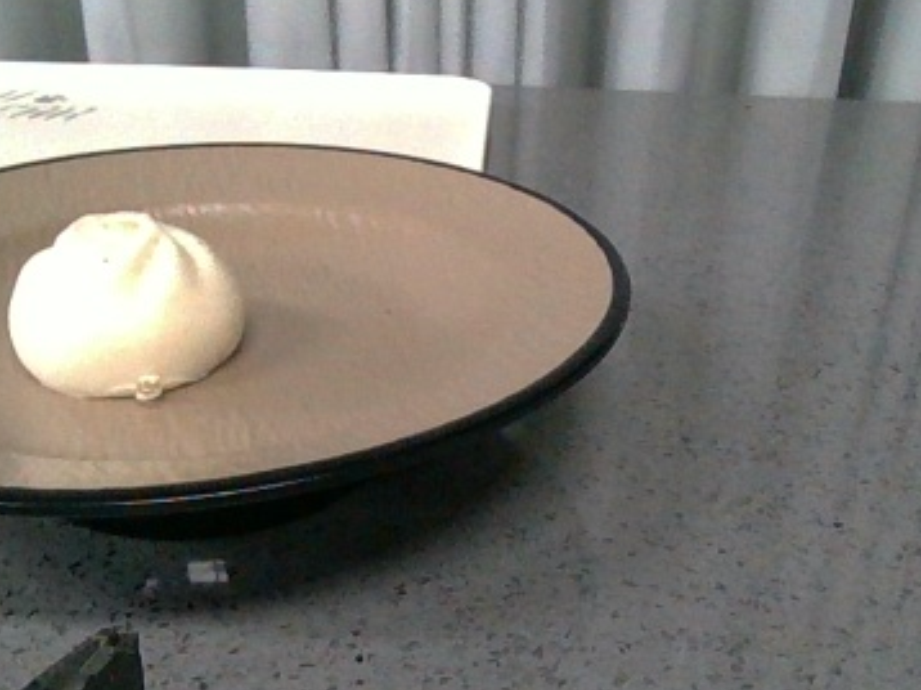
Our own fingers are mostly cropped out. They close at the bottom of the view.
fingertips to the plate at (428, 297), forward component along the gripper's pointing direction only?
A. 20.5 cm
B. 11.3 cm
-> A.
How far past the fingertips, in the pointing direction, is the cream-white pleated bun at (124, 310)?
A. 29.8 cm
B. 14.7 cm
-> B.
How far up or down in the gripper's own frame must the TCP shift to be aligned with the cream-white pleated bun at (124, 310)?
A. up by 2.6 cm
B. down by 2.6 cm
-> B.
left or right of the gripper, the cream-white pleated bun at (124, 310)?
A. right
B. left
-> B.
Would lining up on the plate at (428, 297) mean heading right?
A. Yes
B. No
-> B.
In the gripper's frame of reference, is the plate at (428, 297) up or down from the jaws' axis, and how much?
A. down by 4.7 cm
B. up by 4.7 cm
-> A.
